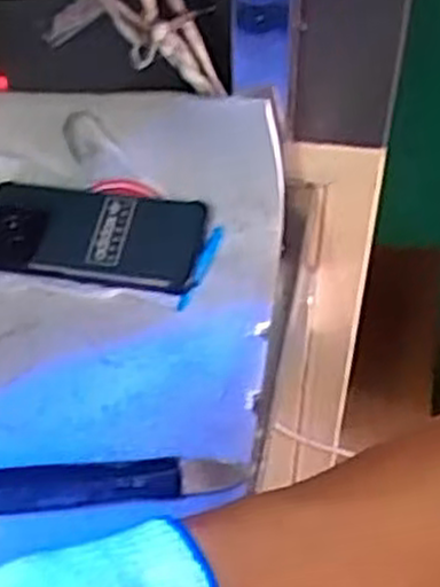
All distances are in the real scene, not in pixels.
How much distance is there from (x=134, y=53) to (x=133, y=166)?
4.99 inches

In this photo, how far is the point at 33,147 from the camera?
67.4 cm

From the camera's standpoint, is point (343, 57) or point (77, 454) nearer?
point (77, 454)

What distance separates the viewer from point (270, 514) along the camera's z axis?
418 mm

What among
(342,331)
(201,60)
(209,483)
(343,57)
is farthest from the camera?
(342,331)

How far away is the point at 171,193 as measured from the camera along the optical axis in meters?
0.650

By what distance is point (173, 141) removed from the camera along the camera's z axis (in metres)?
0.641

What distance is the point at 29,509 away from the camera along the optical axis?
19.73 inches

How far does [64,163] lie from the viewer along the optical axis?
669 mm

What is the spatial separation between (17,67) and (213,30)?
175 millimetres

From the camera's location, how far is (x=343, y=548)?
41.2 centimetres

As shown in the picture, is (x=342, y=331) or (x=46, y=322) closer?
(x=46, y=322)

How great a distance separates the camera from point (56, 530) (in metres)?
0.500

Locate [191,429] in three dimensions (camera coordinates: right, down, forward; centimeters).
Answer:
(-1.8, 8.2, 54.0)

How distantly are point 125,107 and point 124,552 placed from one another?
0.365 meters

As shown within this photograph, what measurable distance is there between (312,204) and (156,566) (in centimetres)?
38.5

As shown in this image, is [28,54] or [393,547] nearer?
[393,547]

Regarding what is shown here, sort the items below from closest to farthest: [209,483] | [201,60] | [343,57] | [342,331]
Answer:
[209,483]
[201,60]
[343,57]
[342,331]

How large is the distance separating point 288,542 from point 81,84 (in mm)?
399

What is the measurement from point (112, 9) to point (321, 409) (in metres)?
0.480

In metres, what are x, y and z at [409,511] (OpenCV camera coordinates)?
(0.084, 0.097, 0.414)

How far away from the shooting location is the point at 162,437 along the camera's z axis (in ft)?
1.754

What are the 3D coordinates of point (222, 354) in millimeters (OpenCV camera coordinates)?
(1, 40, 586)
